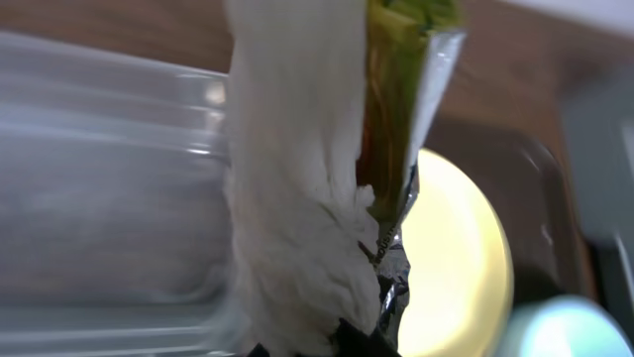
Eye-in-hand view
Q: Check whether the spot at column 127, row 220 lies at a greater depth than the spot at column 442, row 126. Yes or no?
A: No.
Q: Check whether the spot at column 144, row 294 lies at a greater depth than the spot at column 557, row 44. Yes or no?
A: No.
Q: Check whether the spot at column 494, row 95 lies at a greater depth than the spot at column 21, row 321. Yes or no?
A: Yes.
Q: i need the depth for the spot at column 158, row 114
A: Around 24 centimeters.
